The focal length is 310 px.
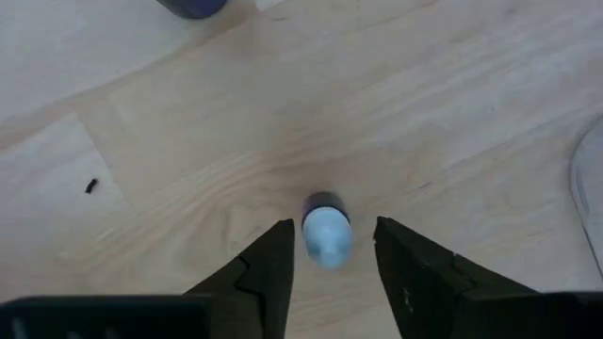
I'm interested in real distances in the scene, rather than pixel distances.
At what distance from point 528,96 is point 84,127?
8.40 inches

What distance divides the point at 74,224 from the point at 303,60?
0.465 ft

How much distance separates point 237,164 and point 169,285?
0.076 metres

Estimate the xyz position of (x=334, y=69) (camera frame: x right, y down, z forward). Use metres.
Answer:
(0.014, -0.048, 0.141)

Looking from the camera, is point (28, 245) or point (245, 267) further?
point (28, 245)

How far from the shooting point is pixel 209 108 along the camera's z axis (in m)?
0.145

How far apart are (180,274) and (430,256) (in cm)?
13.3

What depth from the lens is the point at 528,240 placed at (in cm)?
15.5

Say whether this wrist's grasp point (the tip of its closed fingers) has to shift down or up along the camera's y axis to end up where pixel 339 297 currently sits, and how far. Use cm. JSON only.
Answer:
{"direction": "down", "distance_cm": 4.7}

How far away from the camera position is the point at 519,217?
0.505 feet

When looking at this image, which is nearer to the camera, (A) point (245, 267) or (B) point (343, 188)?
(A) point (245, 267)

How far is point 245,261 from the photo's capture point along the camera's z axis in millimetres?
72

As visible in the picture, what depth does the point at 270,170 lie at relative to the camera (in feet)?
0.491

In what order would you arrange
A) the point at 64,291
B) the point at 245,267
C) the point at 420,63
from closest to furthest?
the point at 245,267, the point at 420,63, the point at 64,291

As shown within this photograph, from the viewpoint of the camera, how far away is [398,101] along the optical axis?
0.144 m

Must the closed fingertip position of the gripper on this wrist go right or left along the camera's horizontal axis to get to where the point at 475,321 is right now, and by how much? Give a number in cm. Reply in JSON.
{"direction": "right", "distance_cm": 2.0}

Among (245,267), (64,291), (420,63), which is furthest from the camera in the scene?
(64,291)

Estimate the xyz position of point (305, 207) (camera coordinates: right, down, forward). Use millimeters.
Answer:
(1, 17, 146)

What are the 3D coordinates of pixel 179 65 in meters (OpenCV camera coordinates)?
(-0.058, -0.050, 0.141)

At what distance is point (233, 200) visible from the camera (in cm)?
15.2

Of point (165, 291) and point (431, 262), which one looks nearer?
point (431, 262)

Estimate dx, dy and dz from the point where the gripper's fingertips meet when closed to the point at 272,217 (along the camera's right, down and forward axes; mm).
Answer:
(-26, 3, 44)

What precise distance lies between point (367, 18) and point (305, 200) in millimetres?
89

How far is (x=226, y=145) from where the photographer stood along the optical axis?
0.484 feet

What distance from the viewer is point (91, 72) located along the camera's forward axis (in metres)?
0.141

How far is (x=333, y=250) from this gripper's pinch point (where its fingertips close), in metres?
0.012

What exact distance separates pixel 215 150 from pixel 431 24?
116 mm
